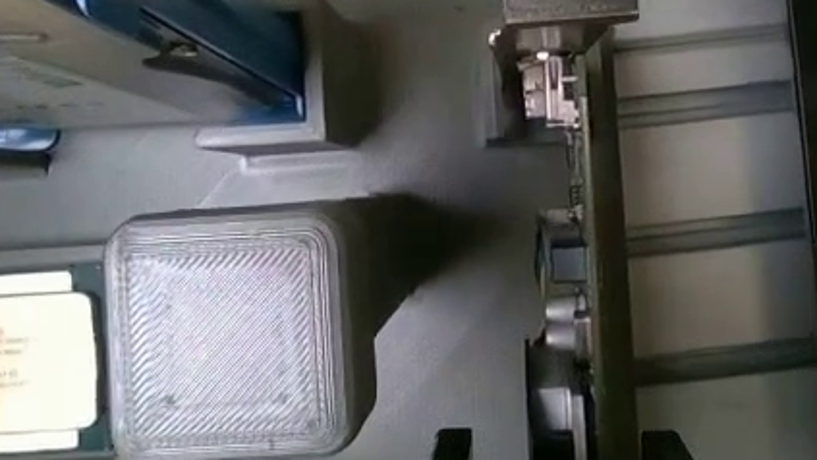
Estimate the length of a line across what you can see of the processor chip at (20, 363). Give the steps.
Physical size ≈ 3.7 cm
Edges: (17, 296), (24, 433)
Size in the image = √((24 - 17)² + (433 - 296)²) = 137 px
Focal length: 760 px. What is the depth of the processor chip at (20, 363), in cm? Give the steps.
Distance from the camera = focal length · physical size / size in the image = 760 · 3.7 / 137 = 20.5 cm
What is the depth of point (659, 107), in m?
0.228
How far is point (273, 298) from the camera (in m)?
0.083
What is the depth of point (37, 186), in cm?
22.1
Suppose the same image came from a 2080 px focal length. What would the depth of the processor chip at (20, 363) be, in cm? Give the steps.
Distance from the camera = focal length · physical size / size in the image = 2080 · 3.7 / 137 = 56.2 cm
